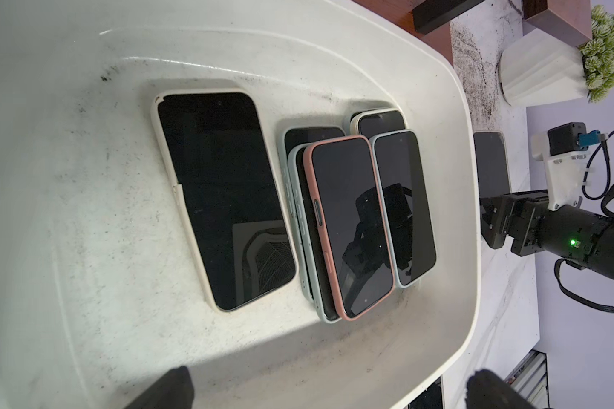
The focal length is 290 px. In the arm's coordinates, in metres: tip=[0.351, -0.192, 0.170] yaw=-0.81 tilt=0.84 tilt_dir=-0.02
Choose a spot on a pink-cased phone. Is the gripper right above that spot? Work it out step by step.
Pink-cased phone: pixel (338, 140)
Going straight down, the gripper lands at: (212, 313)
Gap right in the picture ≈ 0.096 m
Gap up in the picture ≈ 0.134 m
Picture right, in the arm's axes = (cos(yaw), sin(yaw)) = (cos(-0.81), sin(-0.81)) = (0.689, -0.724)
Picture up, in the arm's axes = (-sin(yaw), cos(yaw)) = (0.724, 0.689)
Move = gap right × picture right + gap up × picture up = 0.096 × (0.689, -0.724) + 0.134 × (0.724, 0.689) = (0.163, 0.023) m
Target = tip + move = (0.351, -0.192) + (0.163, 0.023) = (0.514, -0.169) m
Length of the move = √(0.163² + 0.023²) = 0.165 m
Lined up (within 0.02 m)? 0.165 ≥ 0.02, so no
